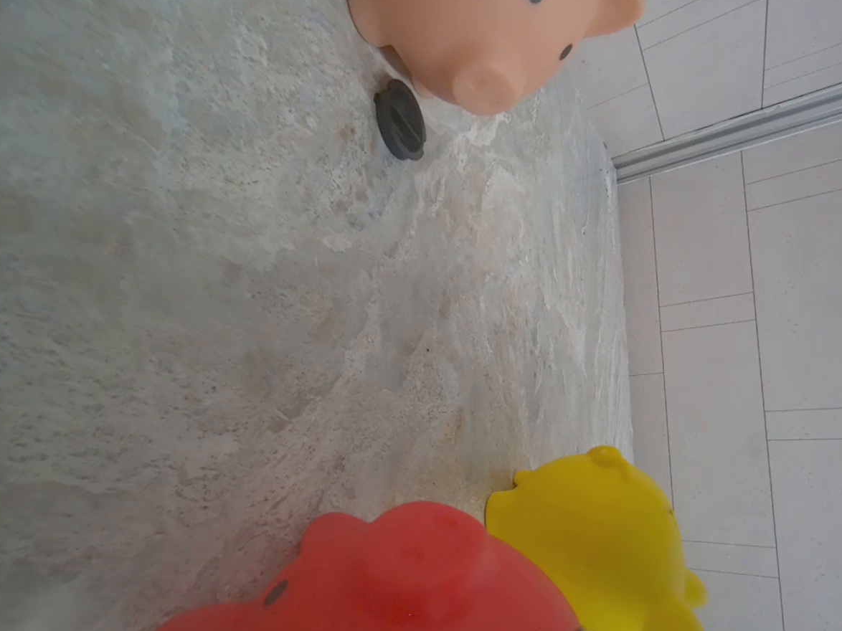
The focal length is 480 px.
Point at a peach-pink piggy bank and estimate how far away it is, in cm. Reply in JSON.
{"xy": [483, 3], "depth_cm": 18.4}
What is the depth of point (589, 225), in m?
0.56
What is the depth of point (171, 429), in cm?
13.2
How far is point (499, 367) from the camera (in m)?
0.32
